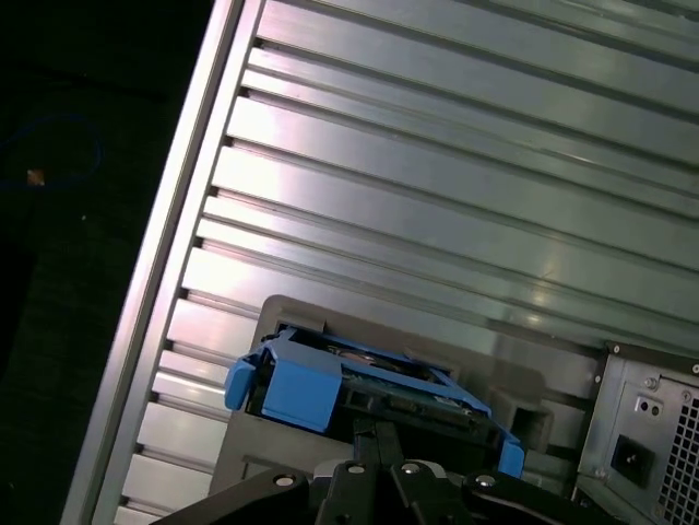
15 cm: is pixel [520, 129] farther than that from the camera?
yes
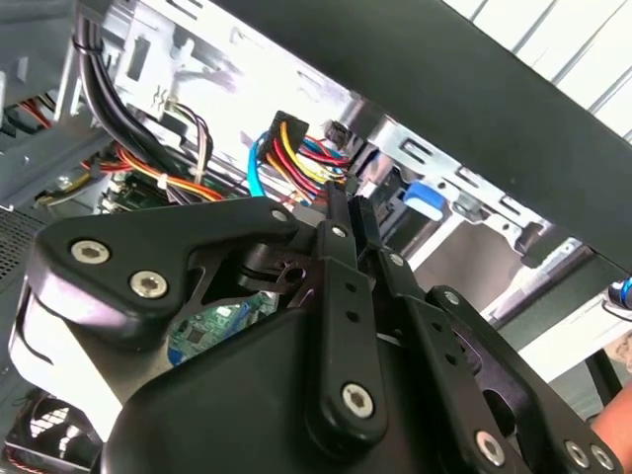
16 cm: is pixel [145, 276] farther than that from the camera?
no
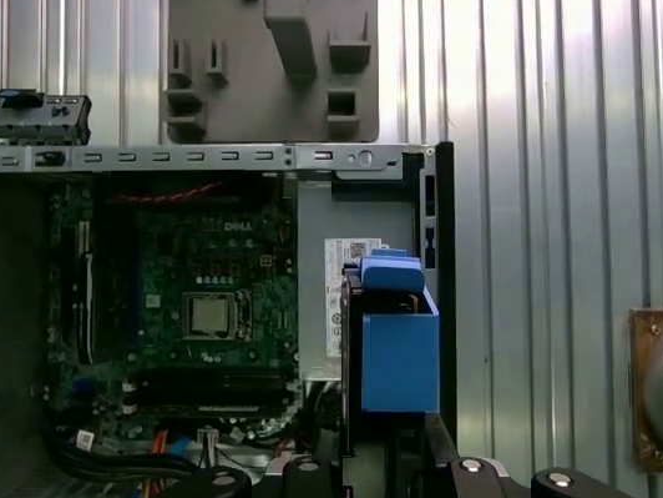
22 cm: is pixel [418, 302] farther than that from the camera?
no
